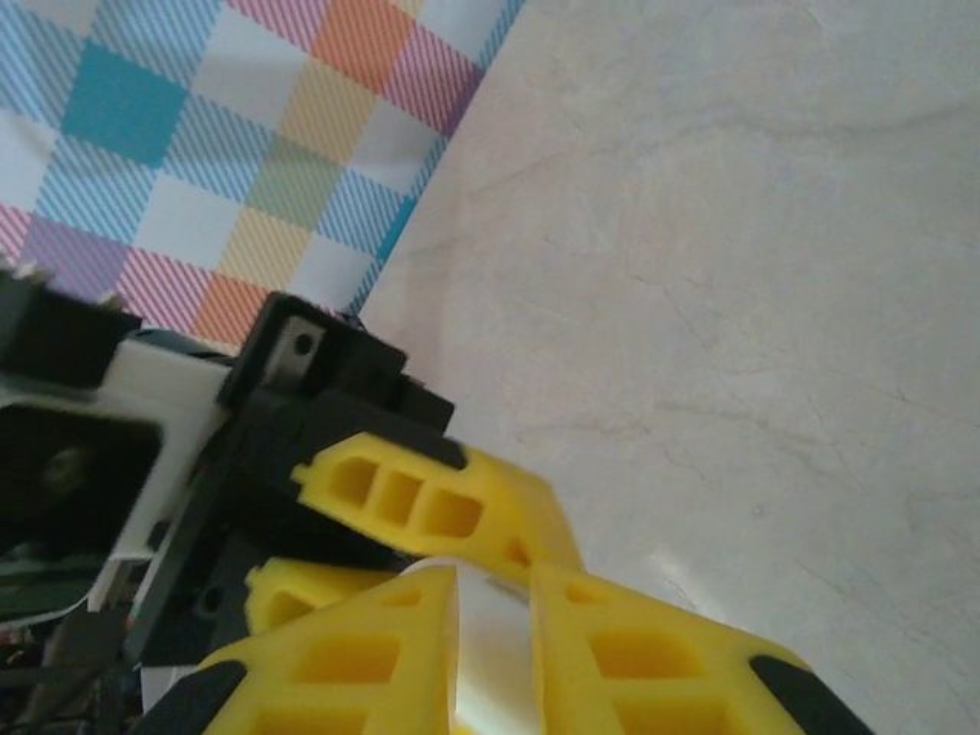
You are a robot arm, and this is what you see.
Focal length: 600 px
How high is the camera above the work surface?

34.7 cm.

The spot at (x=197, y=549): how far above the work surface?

29.9 cm.

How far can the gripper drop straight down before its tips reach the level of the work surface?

27.9 cm.

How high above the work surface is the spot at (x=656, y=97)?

0.0 cm.

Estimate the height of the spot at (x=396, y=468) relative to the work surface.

27.5 cm.

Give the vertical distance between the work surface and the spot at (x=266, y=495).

28.7 cm.

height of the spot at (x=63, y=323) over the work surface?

33.7 cm.

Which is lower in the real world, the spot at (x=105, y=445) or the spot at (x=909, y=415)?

The spot at (x=909, y=415).

